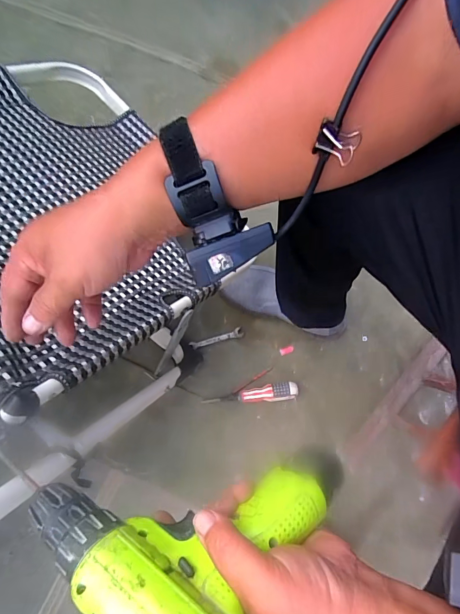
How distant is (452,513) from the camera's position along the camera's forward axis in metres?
0.61

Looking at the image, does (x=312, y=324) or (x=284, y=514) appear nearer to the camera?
(x=284, y=514)

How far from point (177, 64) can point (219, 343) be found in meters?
0.68

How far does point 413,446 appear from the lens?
25.55 inches

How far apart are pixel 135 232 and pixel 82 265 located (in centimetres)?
4.3

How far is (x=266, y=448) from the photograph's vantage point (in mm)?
675

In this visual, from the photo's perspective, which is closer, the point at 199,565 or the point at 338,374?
the point at 199,565

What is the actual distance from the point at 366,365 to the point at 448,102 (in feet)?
1.84

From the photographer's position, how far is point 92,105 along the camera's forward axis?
2.939ft

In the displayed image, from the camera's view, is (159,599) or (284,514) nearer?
(159,599)

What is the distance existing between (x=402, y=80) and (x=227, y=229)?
130mm

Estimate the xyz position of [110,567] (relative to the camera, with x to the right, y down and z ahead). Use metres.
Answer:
(-0.068, 0.150, 0.185)

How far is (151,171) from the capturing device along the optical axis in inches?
10.28

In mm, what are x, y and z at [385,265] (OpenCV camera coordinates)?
(152, -34, 376)

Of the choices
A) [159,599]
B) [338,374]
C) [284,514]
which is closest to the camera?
[159,599]

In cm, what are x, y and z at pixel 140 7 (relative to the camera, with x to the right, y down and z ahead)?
(-20.0, -64.4, 96.7)

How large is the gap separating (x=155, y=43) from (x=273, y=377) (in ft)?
2.66

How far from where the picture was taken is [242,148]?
0.844 ft

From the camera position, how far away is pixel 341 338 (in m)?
0.74

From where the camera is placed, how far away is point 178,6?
3.254 feet

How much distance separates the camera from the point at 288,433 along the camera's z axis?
682 mm

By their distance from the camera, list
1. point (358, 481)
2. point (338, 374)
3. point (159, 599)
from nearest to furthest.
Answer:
point (159, 599), point (358, 481), point (338, 374)

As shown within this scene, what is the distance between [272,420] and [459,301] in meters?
0.44
